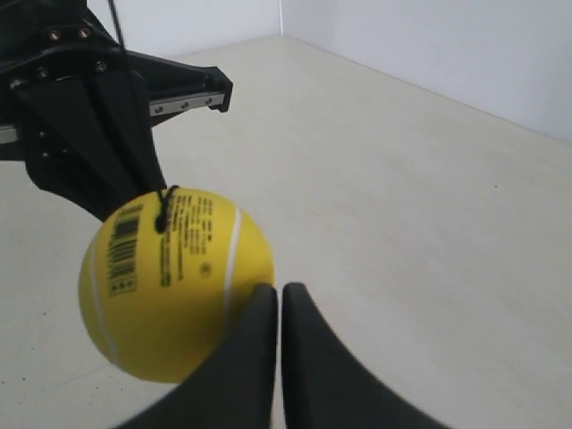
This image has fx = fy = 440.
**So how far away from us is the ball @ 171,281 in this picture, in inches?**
The ball @ 171,281 sits about 4.3in away.

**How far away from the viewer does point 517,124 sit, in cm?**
Its depth is about 55.3cm.

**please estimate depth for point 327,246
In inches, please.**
Approximately 14.7in.

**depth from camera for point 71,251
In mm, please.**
It's about 386mm away.

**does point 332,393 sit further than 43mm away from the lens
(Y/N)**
Y

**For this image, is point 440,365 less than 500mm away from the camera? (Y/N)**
Y

